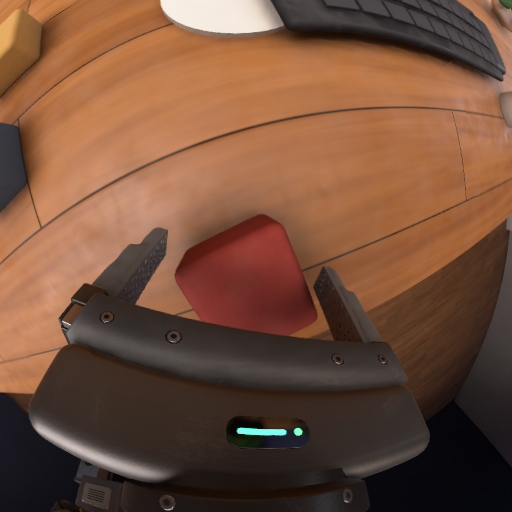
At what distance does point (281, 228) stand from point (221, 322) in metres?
0.075

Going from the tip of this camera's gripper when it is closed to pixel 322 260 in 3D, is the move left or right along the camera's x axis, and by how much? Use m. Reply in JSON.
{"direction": "right", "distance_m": 0.073}

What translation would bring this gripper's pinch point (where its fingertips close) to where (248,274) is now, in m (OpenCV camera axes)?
(0.003, 0.009, -0.013)

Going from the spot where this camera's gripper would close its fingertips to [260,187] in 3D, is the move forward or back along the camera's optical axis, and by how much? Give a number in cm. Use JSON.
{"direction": "forward", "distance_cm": 3.0}

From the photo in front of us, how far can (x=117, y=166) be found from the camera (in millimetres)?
157

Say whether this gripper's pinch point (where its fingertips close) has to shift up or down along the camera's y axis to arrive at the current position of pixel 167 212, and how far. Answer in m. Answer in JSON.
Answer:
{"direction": "up", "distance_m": 0.040}

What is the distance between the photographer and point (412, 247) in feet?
0.746

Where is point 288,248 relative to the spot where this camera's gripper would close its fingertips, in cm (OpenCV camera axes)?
(2.8, -0.8, -1.3)

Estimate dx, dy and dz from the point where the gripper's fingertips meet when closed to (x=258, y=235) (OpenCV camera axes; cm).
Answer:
(0.9, -1.5, -1.8)

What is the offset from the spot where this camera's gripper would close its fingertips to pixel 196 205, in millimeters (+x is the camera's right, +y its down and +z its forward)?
(-42, -45, 26)

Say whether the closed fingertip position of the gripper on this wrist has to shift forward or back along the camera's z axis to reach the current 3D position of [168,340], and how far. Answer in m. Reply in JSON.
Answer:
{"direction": "back", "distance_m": 0.099}

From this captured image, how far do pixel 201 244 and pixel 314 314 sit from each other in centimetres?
10.2

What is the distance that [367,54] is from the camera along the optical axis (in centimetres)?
15.0

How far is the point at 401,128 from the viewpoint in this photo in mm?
181

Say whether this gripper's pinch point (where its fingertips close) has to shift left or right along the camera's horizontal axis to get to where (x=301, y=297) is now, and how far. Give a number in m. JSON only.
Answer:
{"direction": "right", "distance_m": 0.039}

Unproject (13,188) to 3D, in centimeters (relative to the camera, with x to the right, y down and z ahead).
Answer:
(-23.9, -6.7, 11.7)

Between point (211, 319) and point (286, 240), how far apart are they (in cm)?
7.3

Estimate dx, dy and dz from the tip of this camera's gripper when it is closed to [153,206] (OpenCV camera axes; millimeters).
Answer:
(-80, -45, 20)

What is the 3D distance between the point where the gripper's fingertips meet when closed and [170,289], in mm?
90

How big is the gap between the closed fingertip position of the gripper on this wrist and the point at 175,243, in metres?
0.072
